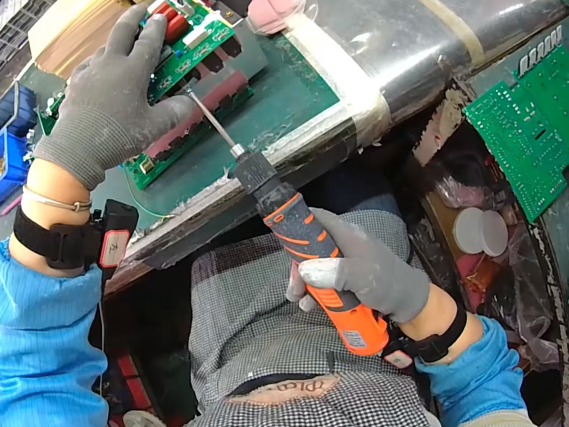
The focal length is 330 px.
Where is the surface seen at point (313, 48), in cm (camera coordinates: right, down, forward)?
(4.3, -18.6, 33.8)

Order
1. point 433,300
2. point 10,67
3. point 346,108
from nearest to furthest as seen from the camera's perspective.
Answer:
1. point 433,300
2. point 346,108
3. point 10,67

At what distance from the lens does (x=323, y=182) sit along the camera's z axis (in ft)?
1.96

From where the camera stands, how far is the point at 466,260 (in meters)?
0.65

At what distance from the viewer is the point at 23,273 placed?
0.17 m

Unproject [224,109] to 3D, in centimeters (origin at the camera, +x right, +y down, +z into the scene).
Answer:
(-6.3, -11.8, 34.8)

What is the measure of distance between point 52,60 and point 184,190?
31.4cm

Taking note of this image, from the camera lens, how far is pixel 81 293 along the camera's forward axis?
0.688 feet

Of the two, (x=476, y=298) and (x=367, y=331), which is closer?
(x=367, y=331)

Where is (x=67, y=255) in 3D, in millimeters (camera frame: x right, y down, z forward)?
(-162, 32, 204)

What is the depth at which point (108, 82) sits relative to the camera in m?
0.21

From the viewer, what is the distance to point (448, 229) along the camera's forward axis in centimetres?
68.1

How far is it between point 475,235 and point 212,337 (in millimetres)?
577

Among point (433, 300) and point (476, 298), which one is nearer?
point (433, 300)

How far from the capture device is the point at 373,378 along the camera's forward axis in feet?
0.92

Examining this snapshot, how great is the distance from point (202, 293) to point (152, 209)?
20.9 centimetres

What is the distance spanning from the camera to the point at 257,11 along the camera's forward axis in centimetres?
35.7

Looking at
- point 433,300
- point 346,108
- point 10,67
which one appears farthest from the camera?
point 10,67

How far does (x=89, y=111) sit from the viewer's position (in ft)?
0.66

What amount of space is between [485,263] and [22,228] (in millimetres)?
792

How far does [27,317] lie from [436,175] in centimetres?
74.1

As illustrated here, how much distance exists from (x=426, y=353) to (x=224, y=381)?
26.9cm
